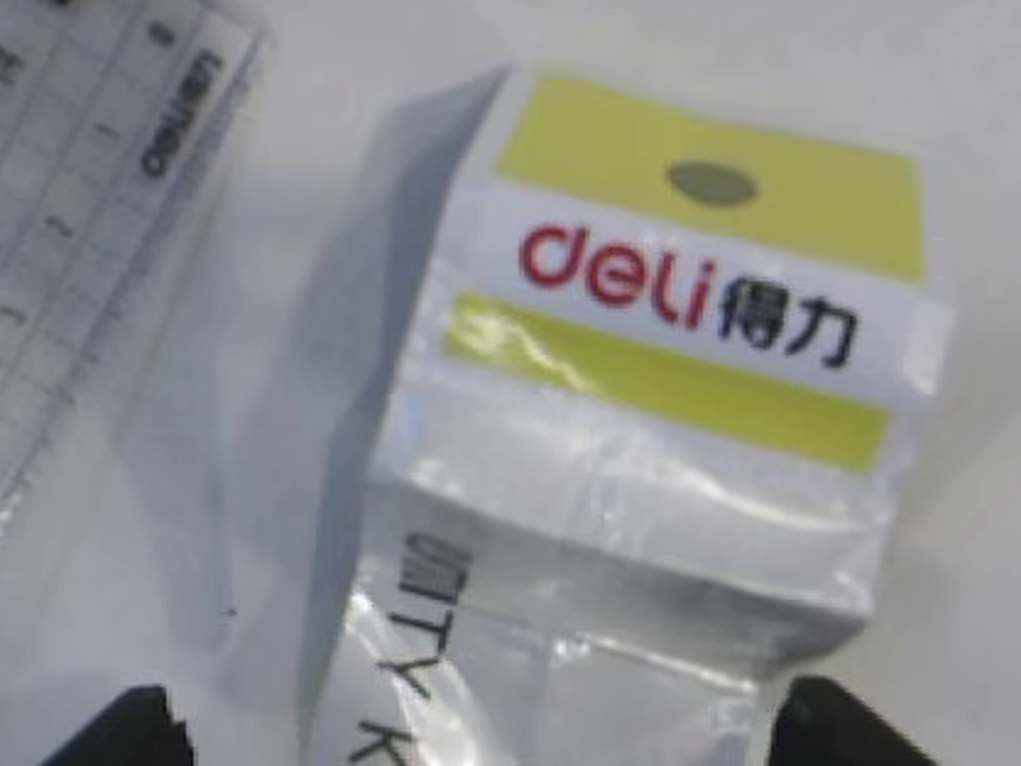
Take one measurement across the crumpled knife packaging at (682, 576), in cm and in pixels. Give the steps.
Actual size ~ 3.9 cm
Endpoints: (366, 484), (859, 628)
Size in pixels = sqrt((859 - 366)**2 + (628 - 484)**2) = 514 px
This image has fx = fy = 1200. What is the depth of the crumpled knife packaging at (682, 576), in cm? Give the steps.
Depth = focal length * actual size / size in pixels = 1200 * 3.9 / 514 = 9.1 cm
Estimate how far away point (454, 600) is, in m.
0.106
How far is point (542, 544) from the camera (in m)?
0.094
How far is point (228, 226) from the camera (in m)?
0.115
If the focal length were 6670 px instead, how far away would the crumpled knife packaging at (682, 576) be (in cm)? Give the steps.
Depth = focal length * actual size / size in pixels = 6670 * 3.9 / 514 = 50.6 cm
